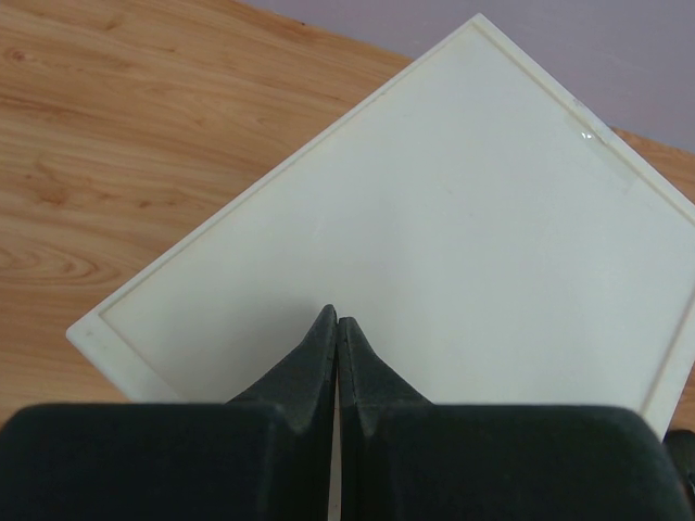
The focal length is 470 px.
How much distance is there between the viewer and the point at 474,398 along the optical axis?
157mm

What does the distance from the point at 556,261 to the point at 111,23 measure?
472mm

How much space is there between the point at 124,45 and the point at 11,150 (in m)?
0.149

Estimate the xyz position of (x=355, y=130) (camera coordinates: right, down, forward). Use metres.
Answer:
(0.003, -0.050, 0.183)

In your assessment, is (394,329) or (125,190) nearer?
(394,329)

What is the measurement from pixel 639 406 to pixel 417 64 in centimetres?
16.4

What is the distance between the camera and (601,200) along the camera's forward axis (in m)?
0.208

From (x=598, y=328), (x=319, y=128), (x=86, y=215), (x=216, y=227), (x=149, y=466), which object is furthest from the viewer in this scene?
(x=319, y=128)

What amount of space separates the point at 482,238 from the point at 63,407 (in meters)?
0.167

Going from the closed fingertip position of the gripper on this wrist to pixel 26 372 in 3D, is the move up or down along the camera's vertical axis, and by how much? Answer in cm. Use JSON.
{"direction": "down", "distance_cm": 5.9}

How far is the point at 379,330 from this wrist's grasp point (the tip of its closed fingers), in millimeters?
15

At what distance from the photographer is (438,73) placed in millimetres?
208

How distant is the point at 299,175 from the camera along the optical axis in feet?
0.552

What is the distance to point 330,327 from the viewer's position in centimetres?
12.9

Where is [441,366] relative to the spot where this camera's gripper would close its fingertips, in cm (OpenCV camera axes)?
(3.3, 1.5, 0.9)

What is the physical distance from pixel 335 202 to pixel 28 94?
1.246 ft

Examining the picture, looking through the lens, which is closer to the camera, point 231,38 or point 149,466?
point 149,466

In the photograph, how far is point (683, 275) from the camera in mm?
206

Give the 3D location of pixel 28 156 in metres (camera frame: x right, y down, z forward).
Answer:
(-0.264, -0.086, 0.383)

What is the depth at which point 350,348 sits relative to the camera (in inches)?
4.32

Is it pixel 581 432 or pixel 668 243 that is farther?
pixel 668 243

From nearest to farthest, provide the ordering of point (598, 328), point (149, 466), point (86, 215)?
point (149, 466)
point (598, 328)
point (86, 215)

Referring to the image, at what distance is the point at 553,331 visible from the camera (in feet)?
0.576

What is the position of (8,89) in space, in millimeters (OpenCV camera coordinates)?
(-293, -148, 399)

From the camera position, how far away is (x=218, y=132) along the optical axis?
0.442 m

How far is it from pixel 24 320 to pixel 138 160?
0.160 m

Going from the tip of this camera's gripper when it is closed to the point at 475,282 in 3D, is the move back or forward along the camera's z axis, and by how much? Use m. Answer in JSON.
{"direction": "forward", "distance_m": 0.025}
